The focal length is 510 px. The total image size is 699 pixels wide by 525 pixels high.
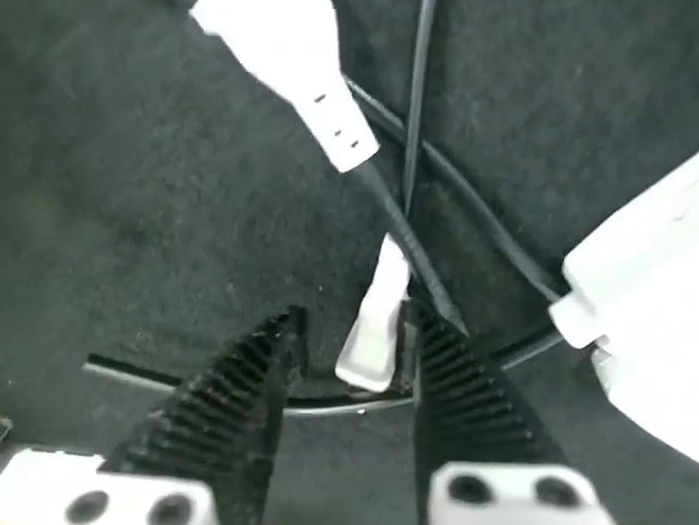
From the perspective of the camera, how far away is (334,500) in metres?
0.198

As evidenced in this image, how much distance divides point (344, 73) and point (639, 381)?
0.336ft

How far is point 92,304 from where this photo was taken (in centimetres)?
15.2

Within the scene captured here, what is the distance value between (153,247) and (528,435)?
0.339 feet

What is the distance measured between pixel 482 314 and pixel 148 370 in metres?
0.107

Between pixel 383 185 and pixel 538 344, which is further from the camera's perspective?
pixel 538 344

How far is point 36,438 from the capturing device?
19.4cm

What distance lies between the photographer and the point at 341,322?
14.8 centimetres

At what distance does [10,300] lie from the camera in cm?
15.4

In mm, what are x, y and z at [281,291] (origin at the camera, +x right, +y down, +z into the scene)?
(-19, 8, 143)

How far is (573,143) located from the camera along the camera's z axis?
4.46 inches

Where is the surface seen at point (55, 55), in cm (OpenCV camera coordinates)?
(-6.5, -4.6, 11.2)

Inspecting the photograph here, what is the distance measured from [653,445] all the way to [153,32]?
183 mm

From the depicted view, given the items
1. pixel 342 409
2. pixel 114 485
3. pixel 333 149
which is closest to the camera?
pixel 114 485

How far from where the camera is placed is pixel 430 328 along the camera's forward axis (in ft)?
0.385

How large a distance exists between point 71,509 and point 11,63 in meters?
0.097

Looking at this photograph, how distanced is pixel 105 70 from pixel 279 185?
0.150ft

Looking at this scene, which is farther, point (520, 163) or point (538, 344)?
point (538, 344)

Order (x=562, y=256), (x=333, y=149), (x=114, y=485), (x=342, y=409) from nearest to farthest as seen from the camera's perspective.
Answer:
1. (x=114, y=485)
2. (x=333, y=149)
3. (x=562, y=256)
4. (x=342, y=409)

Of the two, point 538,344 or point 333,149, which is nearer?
point 333,149

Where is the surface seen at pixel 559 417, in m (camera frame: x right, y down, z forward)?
(0.065, 0.048, 0.161)

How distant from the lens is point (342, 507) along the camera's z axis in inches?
7.87

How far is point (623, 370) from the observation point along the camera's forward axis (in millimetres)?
131
